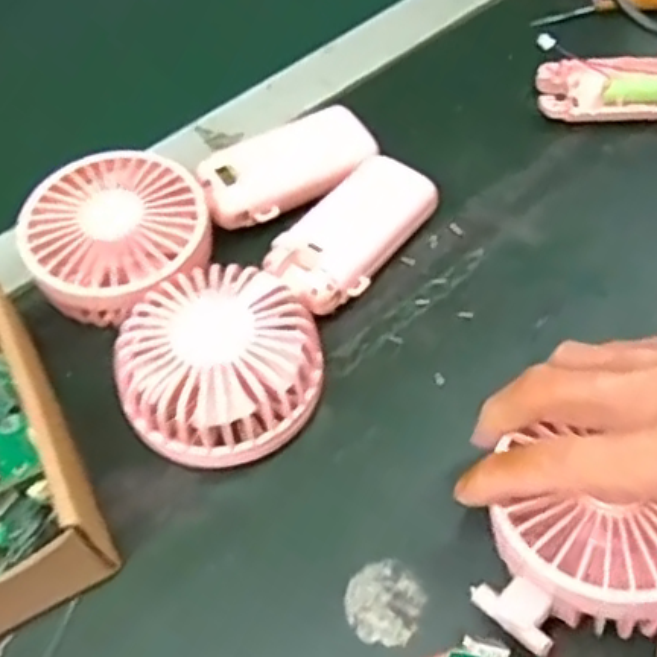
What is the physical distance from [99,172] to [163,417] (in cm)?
14.3

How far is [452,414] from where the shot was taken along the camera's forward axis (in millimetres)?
405

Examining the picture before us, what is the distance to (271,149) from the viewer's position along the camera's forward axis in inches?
17.78

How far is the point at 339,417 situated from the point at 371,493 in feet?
0.122

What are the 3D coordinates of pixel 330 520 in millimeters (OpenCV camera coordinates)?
(1, 86, 399)

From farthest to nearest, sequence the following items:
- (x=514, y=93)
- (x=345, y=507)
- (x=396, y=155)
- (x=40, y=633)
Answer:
(x=514, y=93) > (x=396, y=155) > (x=345, y=507) > (x=40, y=633)

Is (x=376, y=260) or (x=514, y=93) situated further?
(x=514, y=93)

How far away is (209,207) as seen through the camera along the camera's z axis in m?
0.440

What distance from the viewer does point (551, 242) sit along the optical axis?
447 millimetres

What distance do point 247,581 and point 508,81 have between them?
1.038 ft

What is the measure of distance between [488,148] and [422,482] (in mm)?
197

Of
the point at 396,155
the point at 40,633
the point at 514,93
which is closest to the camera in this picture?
the point at 40,633

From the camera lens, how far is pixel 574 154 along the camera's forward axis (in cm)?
47.7

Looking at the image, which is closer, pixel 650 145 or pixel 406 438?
pixel 406 438

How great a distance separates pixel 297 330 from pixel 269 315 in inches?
0.54

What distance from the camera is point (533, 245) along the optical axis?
0.448m

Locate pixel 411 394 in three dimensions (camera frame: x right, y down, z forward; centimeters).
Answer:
(3.9, 3.1, 41.1)

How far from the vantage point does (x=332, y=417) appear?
0.411 metres

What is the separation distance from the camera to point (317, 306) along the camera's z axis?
0.410m

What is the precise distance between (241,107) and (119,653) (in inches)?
12.05

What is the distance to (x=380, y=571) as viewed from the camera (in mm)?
362

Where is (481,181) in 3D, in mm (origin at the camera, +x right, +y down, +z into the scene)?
(85, -82, 476)

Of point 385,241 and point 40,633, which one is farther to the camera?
point 385,241
